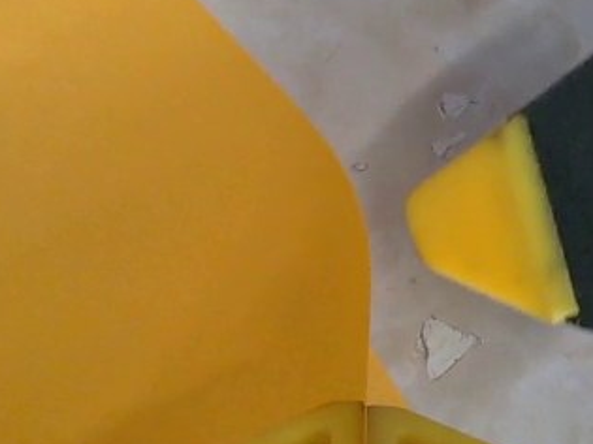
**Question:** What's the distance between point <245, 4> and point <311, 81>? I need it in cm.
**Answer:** about 2 centimeters

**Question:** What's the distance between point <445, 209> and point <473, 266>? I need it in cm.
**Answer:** about 1 centimeter

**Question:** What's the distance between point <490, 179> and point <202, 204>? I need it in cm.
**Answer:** about 6 centimeters

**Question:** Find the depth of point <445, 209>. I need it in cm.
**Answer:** about 13 centimeters

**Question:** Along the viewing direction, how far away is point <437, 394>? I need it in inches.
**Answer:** about 7 inches

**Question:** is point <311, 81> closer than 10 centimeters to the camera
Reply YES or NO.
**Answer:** NO

